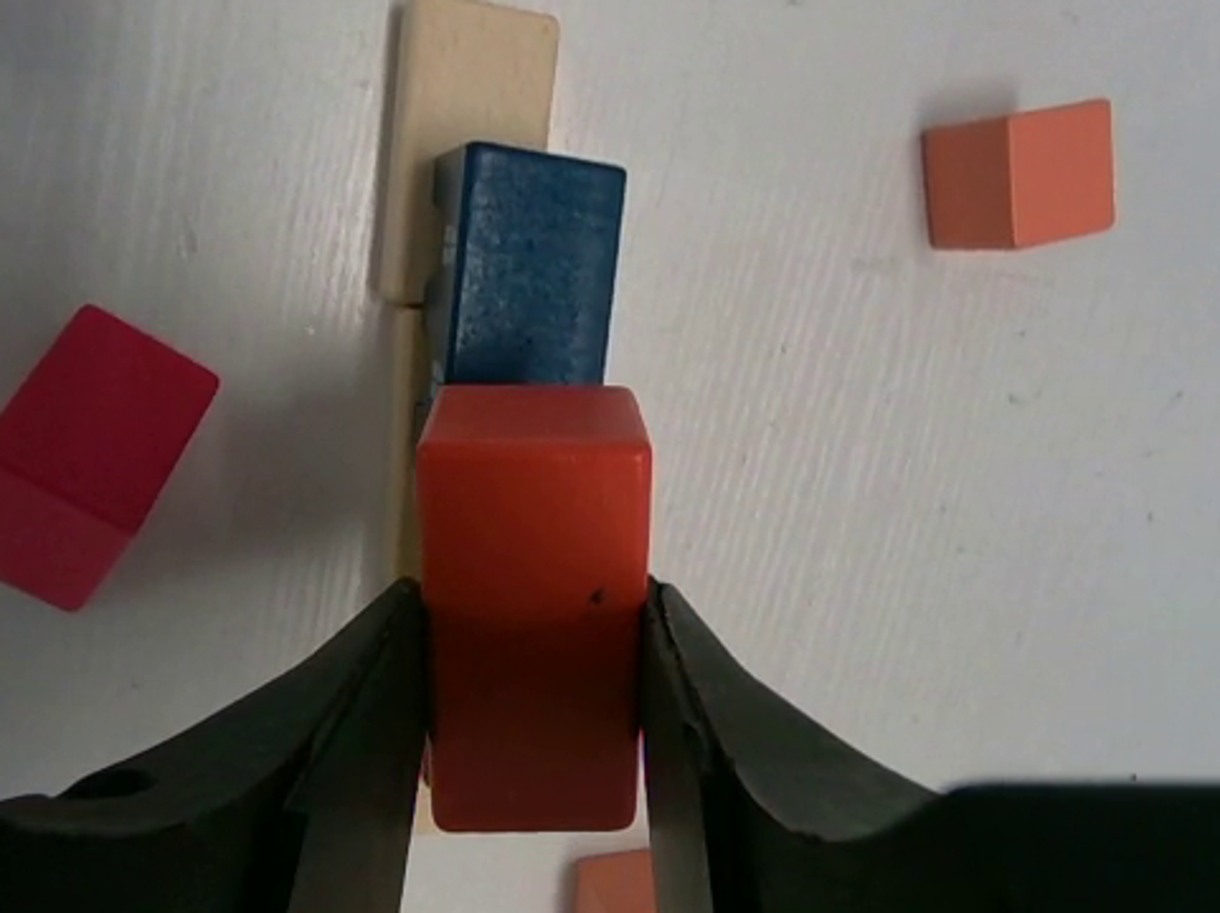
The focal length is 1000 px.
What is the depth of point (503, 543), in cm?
12.6
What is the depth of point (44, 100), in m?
0.184
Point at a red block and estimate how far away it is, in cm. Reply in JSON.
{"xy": [67, 475], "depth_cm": 17.5}
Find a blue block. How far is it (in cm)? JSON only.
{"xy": [518, 297], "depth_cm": 17.6}
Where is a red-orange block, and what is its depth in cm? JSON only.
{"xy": [531, 475], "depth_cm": 12.3}
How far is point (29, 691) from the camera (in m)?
0.206
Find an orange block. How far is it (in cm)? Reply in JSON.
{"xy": [1020, 178], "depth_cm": 22.2}
